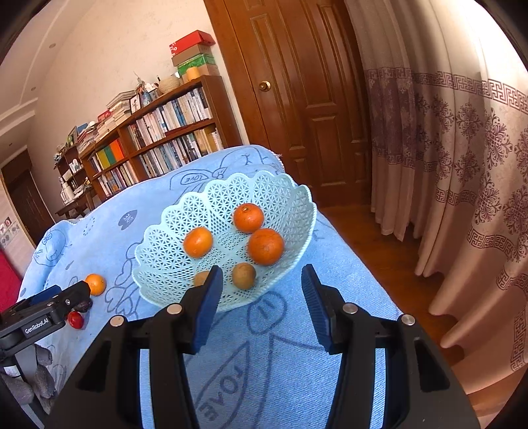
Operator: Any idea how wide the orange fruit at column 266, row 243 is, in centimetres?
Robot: It measures about 3.7cm.
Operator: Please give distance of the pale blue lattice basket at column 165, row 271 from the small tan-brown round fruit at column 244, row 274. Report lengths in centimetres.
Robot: About 10.4cm apart.
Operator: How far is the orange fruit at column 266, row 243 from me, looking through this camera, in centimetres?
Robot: Roughly 19.7cm from the viewpoint.
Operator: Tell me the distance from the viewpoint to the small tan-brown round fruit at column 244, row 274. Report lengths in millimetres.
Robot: About 187mm.
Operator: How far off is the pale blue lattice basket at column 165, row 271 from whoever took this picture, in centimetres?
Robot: Roughly 21.7cm.
